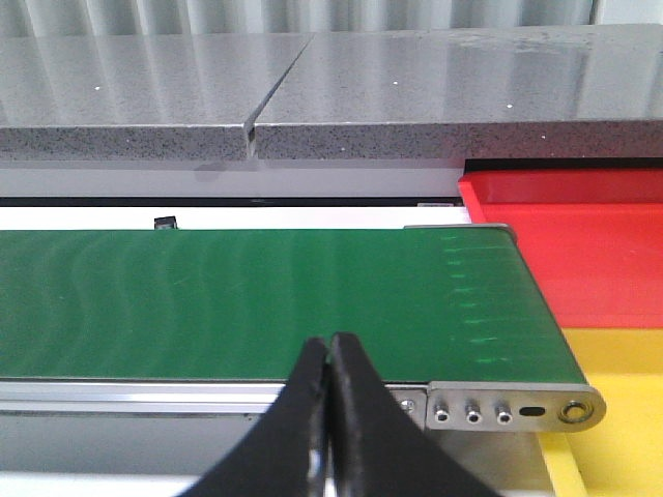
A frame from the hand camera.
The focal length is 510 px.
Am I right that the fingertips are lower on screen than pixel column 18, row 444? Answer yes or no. No.
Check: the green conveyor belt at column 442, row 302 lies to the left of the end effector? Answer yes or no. No.
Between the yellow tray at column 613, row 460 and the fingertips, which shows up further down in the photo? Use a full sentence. In the photo, the yellow tray at column 613, row 460 appears further down.
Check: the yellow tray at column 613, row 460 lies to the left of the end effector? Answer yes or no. No.
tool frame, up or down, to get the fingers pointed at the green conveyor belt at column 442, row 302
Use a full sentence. In the end effector's frame, the vertical direction toward the green conveyor belt at column 442, row 302 is down.
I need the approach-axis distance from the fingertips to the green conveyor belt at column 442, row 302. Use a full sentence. For the fingertips to be even with the green conveyor belt at column 442, row 302, the arm must advance 6.5 inches.
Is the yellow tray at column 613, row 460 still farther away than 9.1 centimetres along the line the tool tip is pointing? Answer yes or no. Yes.
